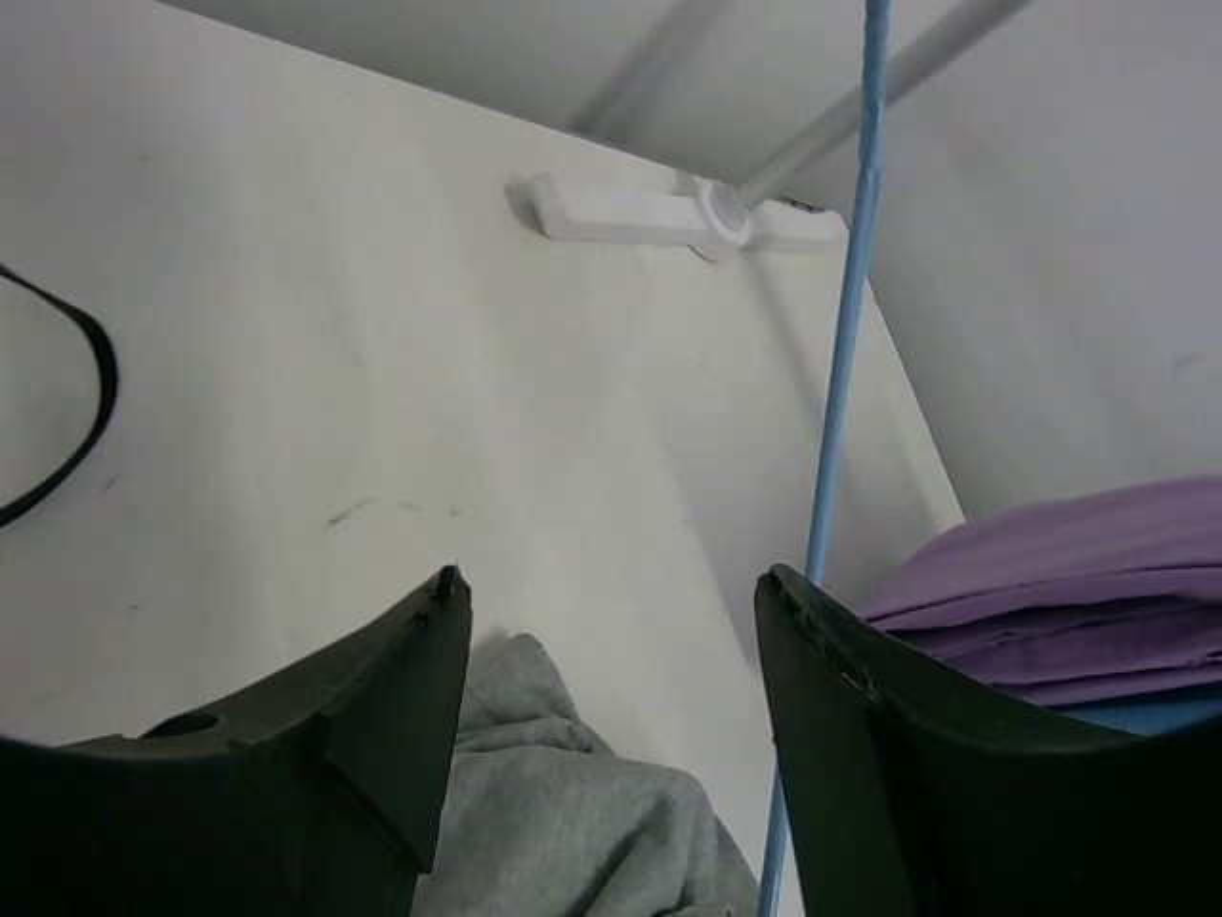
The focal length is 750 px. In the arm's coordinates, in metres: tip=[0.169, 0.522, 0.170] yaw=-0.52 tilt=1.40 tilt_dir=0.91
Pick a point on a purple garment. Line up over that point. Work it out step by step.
Purple garment: at (1075, 600)
Spot straight below the gripper: (302, 723)
Error right in the picture ≈ 0.253 m
Error up in the picture ≈ 0.048 m
Picture right, in the arm's axes = (cos(yaw), sin(yaw)) = (cos(-0.52), sin(-0.52)) = (0.868, -0.497)
Picture up, in the arm's axes = (-sin(yaw), cos(yaw)) = (0.497, 0.868)
Move = error right × picture right + error up × picture up = 0.253 × (0.868, -0.497) + 0.048 × (0.497, 0.868) = (0.243, -0.084) m
Goal = tip + move = (0.169, 0.522) + (0.243, -0.084) = (0.412, 0.438) m
Distance to move = √(0.243² + (-0.084)²) = 0.257 m
Lined up before moving (within 0.02 m)? 0.257 ≥ 0.02, so no
